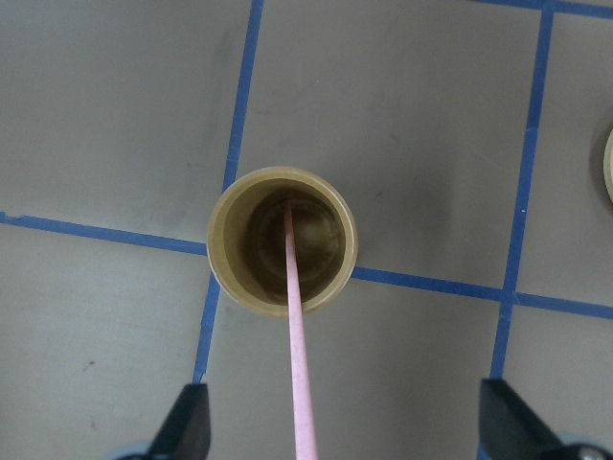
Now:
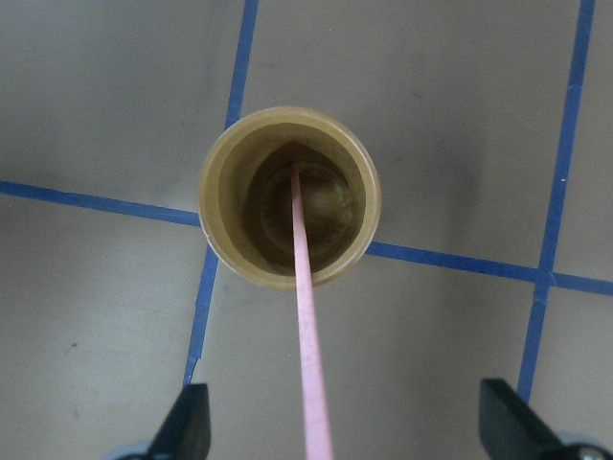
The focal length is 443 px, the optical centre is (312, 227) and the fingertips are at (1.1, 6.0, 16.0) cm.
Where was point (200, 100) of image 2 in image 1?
[204, 143]
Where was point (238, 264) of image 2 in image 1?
[240, 295]
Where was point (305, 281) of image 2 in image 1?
[296, 310]
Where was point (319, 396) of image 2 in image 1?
[306, 406]
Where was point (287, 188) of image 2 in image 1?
[281, 222]
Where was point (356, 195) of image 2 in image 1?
[341, 230]
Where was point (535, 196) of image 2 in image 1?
[499, 226]
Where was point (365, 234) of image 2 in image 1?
[345, 270]
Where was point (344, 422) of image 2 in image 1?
[334, 427]
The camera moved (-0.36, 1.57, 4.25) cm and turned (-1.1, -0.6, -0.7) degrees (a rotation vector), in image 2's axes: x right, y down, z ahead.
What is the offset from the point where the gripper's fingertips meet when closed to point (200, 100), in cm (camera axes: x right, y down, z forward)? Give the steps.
Same point in image 1: (204, 143)
Lens distortion: small
With the camera's turn undone = (204, 143) rotated by (1.1, 0.6, 0.7) degrees = (210, 133)
Shift in y = 133 - 100 = 33 px
Pixels from centre = 133 - 227 = -94 px
Depth = (focal length × move down - pixels from centre × move ahead) / shift = (443 × 1.57 - (-94) × 4.25) / 33 = (695.51 - (-399.5)) / 33 = 1095.01 / 33 = 33.2 cm
Right of the camera = (x - centre x) × depth / focal length = (200 - 312) × 33.2 / 443 = -8.4 cm
Down from the camera = (y - centre y) × depth / focal length = (100 - 227) × 33.2 / 443 = -9.5 cm
Offset = (right, down, depth) - fingertips = (-8.4, -9.5, 33.2) - (1.1, 6.0, 16.0) = (-9.5, -15.5, 17.2) cm
Between the fingers? no
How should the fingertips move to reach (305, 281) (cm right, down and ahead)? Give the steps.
Same point in image 1: (296, 310)
Lens distortion: small
With the camera's turn undone = (296, 310) rotated by (1.1, 0.6, 0.7) degrees = (300, 301)
Shift in y = 301 - 281 = 20 px
Pixels from centre = 301 - 227 = 74 px
Depth = (focal length × move down - pixels from centre × move ahead) / shift = (443 × 1.57 - 74 × 4.25) / 20 = (695.51 - 314.5) / 20 = 381.01 / 20 = 19.1 cm
Right of the camera = (x - centre x) × depth / focal length = (305 - 312) × 19.1 / 443 = -0.3 cm
Down from the camera = (y - centre y) × depth / focal length = (281 - 227) × 19.1 / 443 = 2.3 cm
Offset = (right, down, depth) - fingertips = (-0.3, 2.3, 19.1) - (1.1, 6.0, 16.0) = (-1.4, -3.7, 3.1) cm
Between the fingers? no
